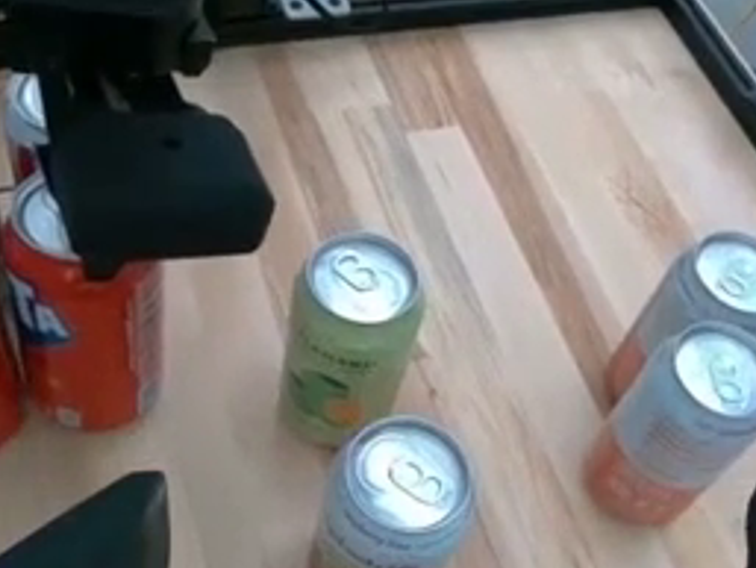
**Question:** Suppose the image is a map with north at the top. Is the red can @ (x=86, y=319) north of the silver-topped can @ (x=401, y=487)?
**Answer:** yes

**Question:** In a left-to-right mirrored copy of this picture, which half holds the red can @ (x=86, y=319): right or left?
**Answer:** right

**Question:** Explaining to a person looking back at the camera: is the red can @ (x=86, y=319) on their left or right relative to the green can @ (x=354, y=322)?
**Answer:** right

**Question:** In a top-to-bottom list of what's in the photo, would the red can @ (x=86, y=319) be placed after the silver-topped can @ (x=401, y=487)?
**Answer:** no

